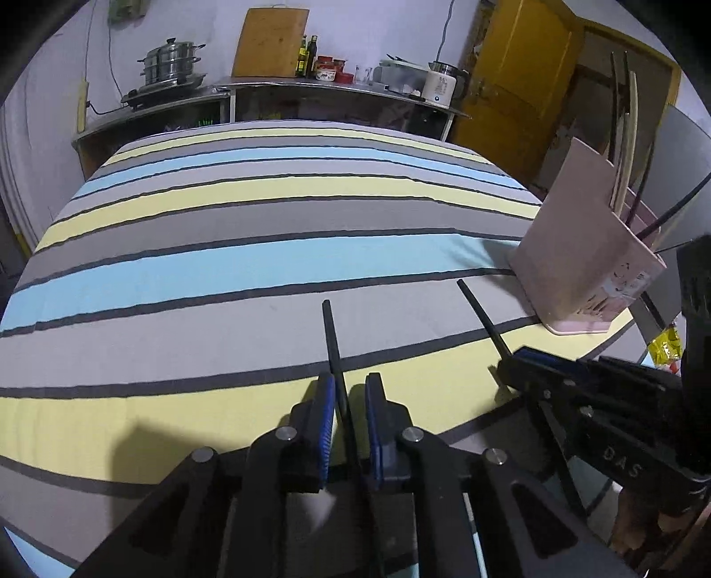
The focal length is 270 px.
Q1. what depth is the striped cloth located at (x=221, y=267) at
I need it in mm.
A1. About 158 mm

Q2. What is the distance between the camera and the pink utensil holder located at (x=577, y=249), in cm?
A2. About 14.5 cm

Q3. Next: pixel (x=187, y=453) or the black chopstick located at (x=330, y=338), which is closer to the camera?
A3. Pixel (x=187, y=453)

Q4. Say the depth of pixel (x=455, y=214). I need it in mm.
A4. About 256 mm

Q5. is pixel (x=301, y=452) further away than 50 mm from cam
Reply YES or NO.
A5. YES

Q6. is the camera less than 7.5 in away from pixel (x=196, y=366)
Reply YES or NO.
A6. YES

